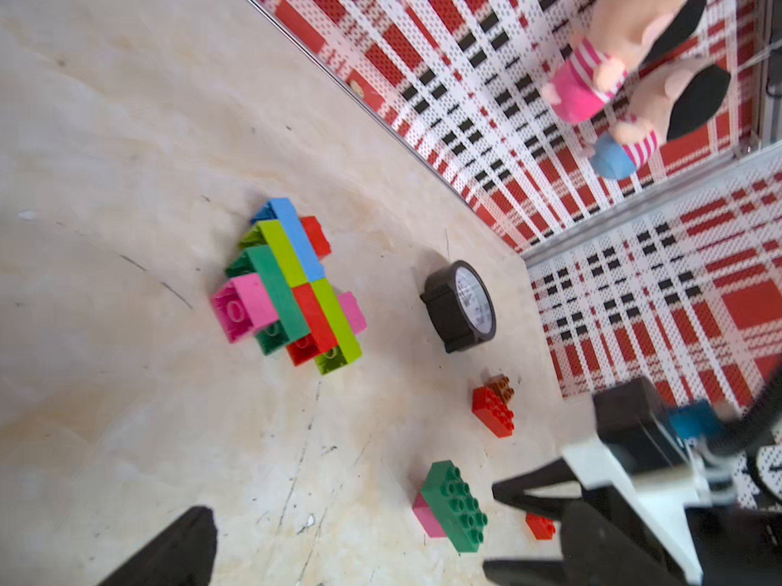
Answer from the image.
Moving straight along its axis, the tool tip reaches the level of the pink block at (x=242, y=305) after 142 millimeters.
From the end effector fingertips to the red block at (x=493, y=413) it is 375 millimeters.
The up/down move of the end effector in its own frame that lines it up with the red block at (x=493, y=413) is 207 millimeters down.
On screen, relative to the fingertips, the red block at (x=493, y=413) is higher.
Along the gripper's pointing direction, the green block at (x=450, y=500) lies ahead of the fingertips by 139 millimeters.
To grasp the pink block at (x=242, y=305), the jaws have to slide left.
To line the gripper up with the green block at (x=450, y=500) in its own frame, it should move 53 millimeters right and 169 millimeters down.
